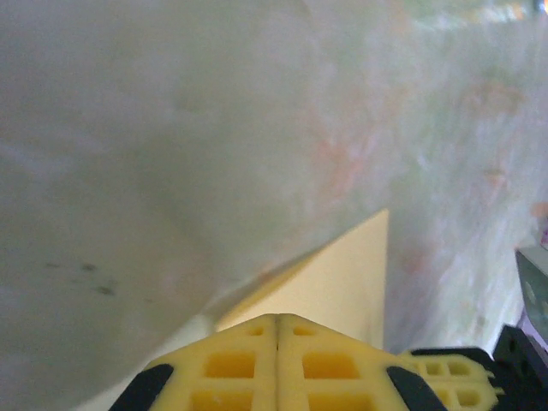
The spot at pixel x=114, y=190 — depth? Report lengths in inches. 2.9 inches
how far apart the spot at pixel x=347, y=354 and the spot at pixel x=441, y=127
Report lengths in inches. 5.8 inches
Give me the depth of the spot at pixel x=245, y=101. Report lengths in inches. 3.6 inches
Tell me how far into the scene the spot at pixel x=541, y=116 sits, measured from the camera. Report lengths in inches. 12.7 inches
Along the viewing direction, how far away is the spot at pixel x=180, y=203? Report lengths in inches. 3.3 inches
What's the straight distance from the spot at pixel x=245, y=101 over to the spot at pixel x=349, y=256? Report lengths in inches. 3.3 inches
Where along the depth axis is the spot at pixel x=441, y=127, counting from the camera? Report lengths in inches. 7.0 inches
